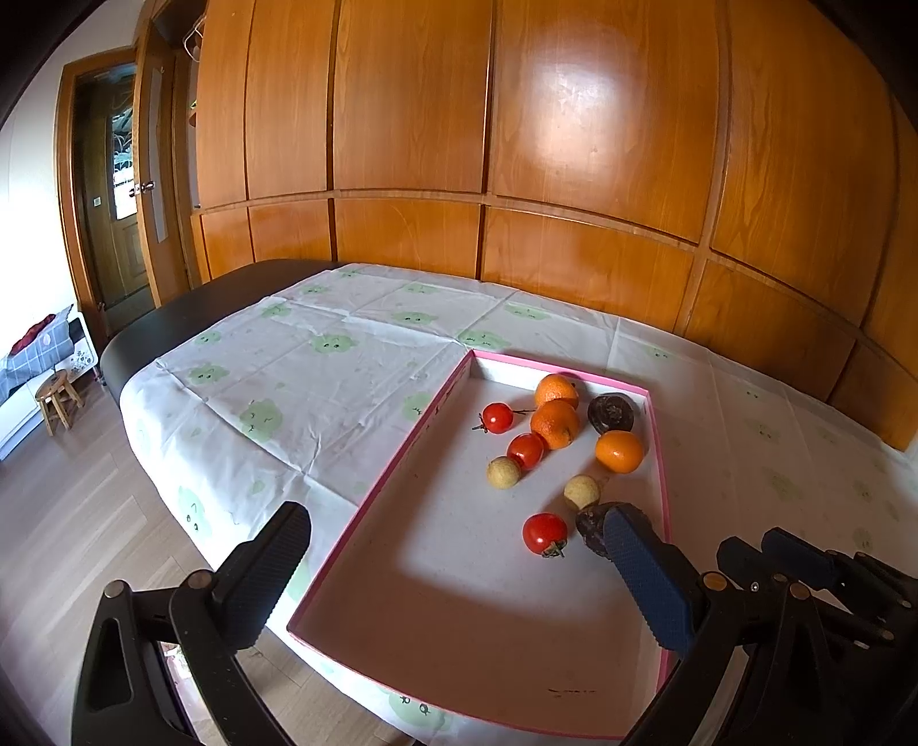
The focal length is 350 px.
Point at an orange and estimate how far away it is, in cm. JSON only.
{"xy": [556, 420], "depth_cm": 26.3}
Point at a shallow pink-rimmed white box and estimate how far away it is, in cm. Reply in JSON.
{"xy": [438, 604], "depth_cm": 17.6}
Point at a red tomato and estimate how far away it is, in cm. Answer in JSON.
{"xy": [543, 529], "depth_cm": 19.6}
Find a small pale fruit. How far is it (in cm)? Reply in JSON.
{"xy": [581, 490], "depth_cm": 22.0}
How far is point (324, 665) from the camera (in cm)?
15.9
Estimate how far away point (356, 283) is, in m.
0.59
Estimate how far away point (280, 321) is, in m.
0.47
